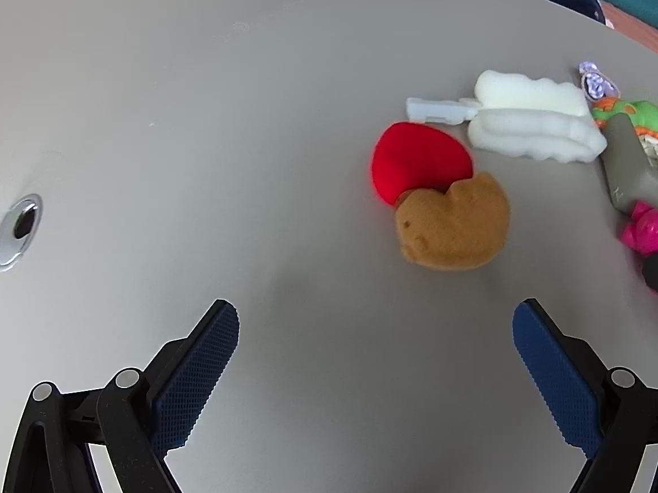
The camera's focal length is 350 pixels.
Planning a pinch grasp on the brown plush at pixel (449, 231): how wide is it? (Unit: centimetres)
About 3.1 cm.
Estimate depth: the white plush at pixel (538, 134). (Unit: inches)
About 6.7 in.
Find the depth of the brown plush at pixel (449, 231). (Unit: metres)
About 0.127 m.
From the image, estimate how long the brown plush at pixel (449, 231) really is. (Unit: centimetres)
About 4.5 cm.
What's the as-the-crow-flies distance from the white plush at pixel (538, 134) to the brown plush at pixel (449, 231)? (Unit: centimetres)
About 8.9 cm.
